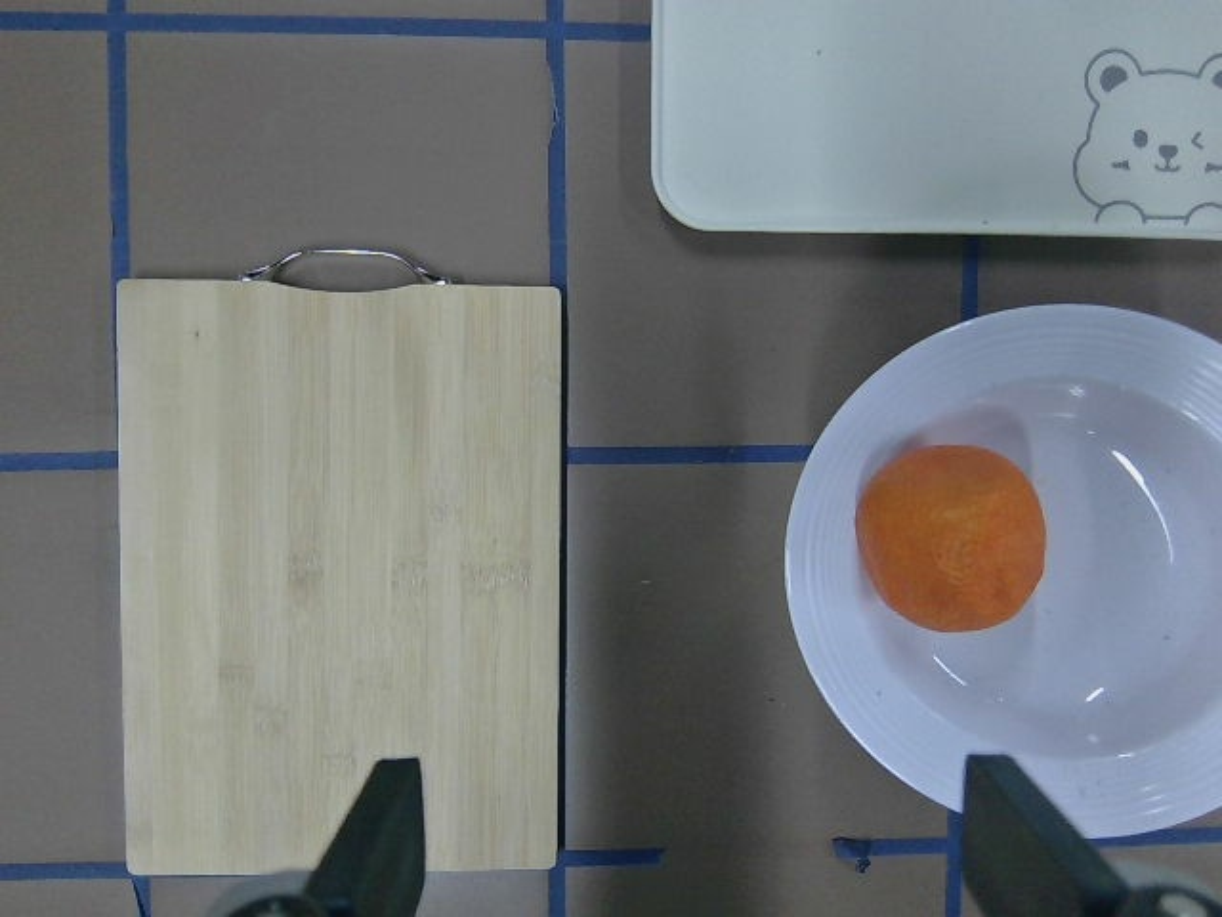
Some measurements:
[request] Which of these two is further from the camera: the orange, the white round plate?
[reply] The white round plate.
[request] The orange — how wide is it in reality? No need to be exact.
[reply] Roughly 95 mm.
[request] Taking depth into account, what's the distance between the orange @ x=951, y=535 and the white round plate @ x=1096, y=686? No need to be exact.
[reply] Roughly 161 mm.
